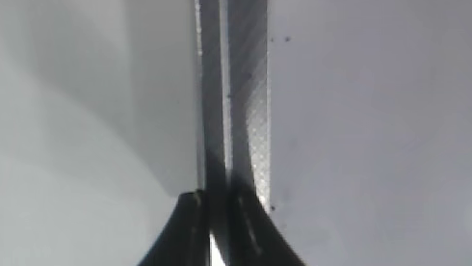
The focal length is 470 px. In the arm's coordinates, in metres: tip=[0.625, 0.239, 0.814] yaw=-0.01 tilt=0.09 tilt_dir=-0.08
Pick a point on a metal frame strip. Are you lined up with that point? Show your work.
Metal frame strip: at (235, 33)
Going straight down, the gripper lands at: (215, 206)
Offset right in the picture ≈ 0.003 m
Offset up in the picture ≈ 0.051 m
Picture right, in the arm's axes = (cos(yaw), sin(yaw)) = (cos(-0.01), sin(-0.01)) = (1.000, -0.010)
Picture up, in the arm's axes = (-sin(yaw), cos(yaw)) = (0.010, 1.000)
Move = offset right · picture right + offset up · picture up = 0.003 · (1.000, -0.010) + 0.051 · (0.010, 1.000) = (0.004, 0.051) m
Target = tip + move = (0.625, 0.239) + (0.004, 0.051) = (0.629, 0.290) m
Distance to move = √(0.004² + 0.051²) = 0.051 m
Lined up (within 0.02 m)? 0.051 ≥ 0.02, so no
